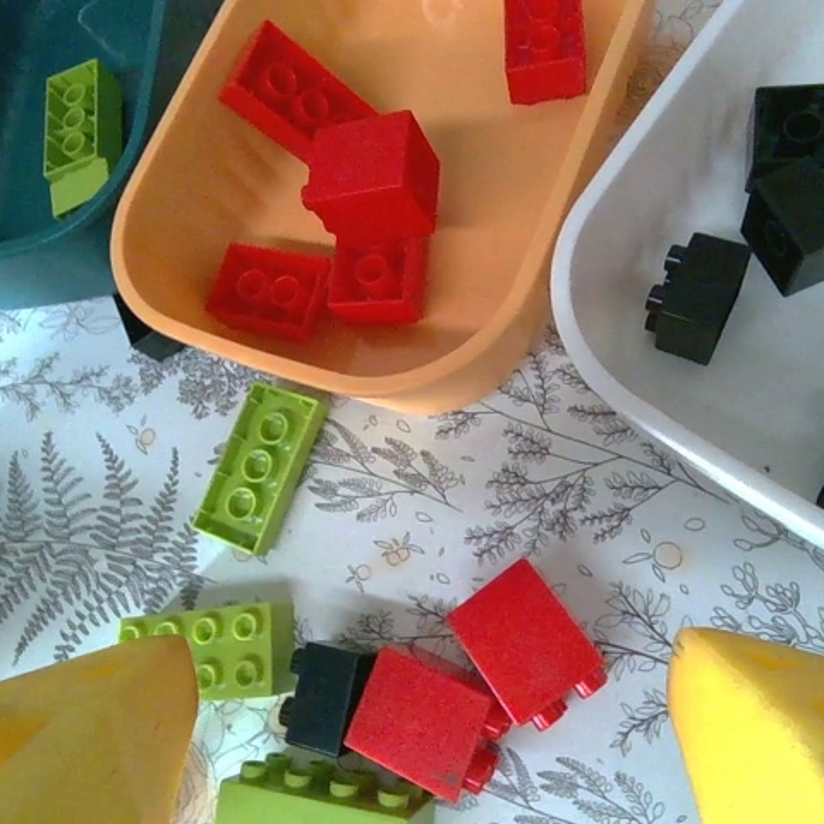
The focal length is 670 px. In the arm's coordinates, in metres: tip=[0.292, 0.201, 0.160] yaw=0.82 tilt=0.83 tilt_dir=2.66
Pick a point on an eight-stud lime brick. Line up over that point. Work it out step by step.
Eight-stud lime brick: pixel (272, 790)
Going straight down, the gripper lands at: (540, 661)
Gap right in the image ≈ -0.087 m
Gap up in the image ≈ -0.036 m
Image right, in the arm's axes = (cos(yaw), sin(yaw)) = (cos(0.82), sin(0.82)) = (0.682, 0.731)
Image up, in the arm's axes = (-sin(yaw), cos(yaw)) = (-0.731, 0.682)
Move = gap right × image right + gap up × image up = -0.087 × (0.682, 0.731) + (-0.036) × (-0.731, 0.682) = (-0.033, -0.088) m
New position = tip + move = (0.292, 0.201) + (-0.033, -0.088) = (0.259, 0.113) m
Distance to move = √((-0.033)² + (-0.088)²) = 0.094 m
Lined up before moving (within 0.02 m)? 0.094 ≥ 0.02, so no
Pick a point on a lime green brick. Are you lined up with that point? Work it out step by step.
Lime green brick: pixel (241, 644)
Going straight down, the gripper lands at: (540, 661)
Gap right in the image ≈ -0.106 m
Gap up in the image ≈ 0.008 m
Image right, in the arm's axes = (cos(yaw), sin(yaw)) = (cos(0.82), sin(0.82)) = (0.682, 0.731)
Image up, in the arm's axes = (-sin(yaw), cos(yaw)) = (-0.731, 0.682)
Move = gap right × image right + gap up × image up = -0.106 × (0.682, 0.731) + 0.008 × (-0.731, 0.682) = (-0.078, -0.072) m
New position = tip + move = (0.292, 0.201) + (-0.078, -0.072) = (0.214, 0.129) m
Distance to move = √((-0.078)² + (-0.072)²) = 0.106 m
Lined up (within 0.02 m)? 0.106 ≥ 0.02, so no
